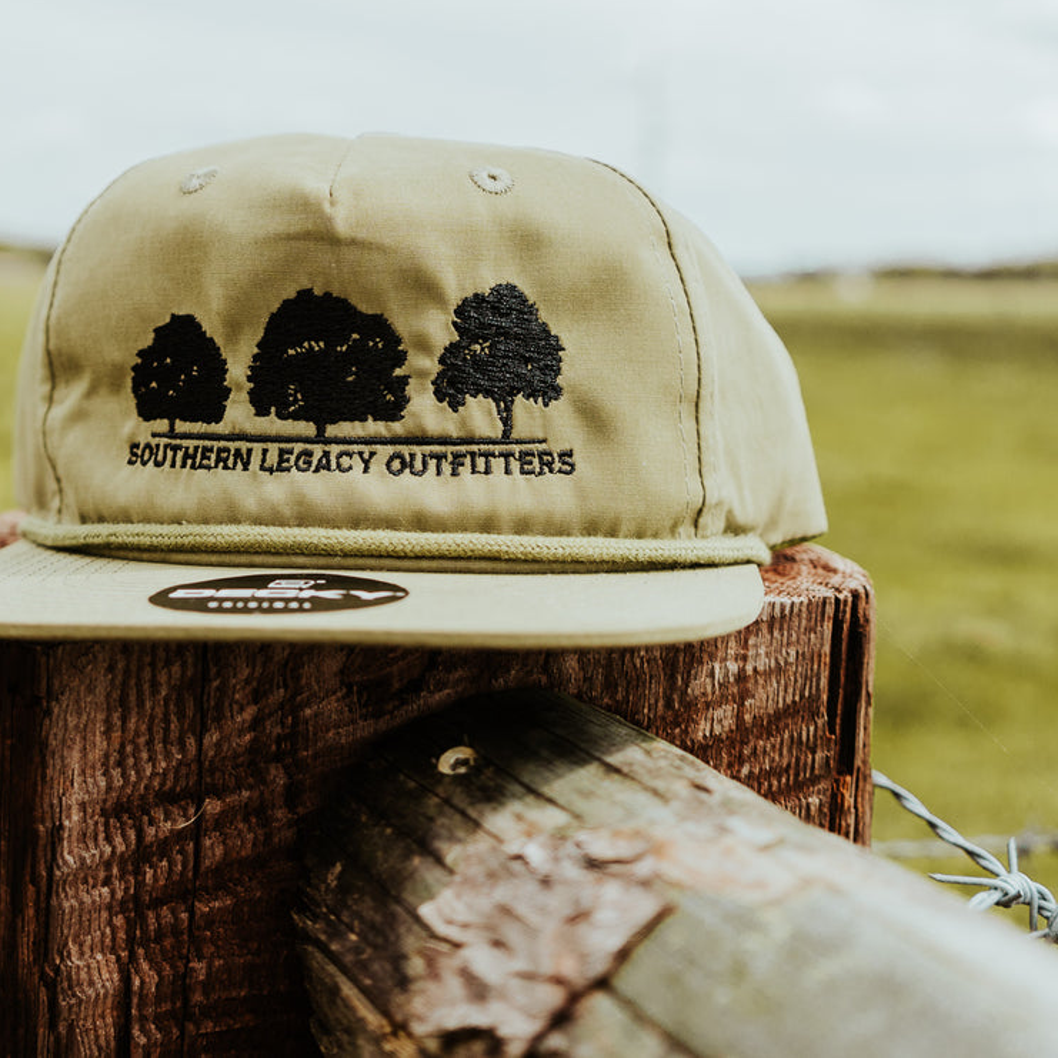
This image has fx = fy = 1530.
Q1. Please compare the hat at [391, 413] and the wooden fence post at [210, 797] and say which is nearer to the camera. Answer in JSON.
A1. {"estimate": "wooden fence post"}

Q2. Let me know the length of the sticker on brim at [279, 594]. [cm] Answer in JSON.
A2. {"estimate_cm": 5.4}

